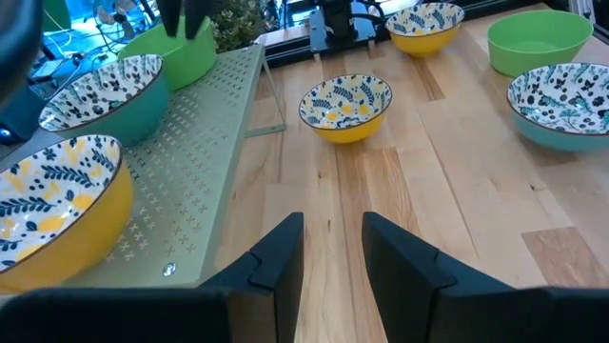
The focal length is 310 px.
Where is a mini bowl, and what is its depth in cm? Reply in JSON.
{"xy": [423, 25], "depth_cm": 54.9}
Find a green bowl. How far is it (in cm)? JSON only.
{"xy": [538, 38], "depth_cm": 46.1}
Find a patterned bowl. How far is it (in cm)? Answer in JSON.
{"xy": [93, 99], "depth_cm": 32.2}
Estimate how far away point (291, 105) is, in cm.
52.5
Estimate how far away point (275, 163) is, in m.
0.44
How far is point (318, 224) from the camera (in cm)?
35.1
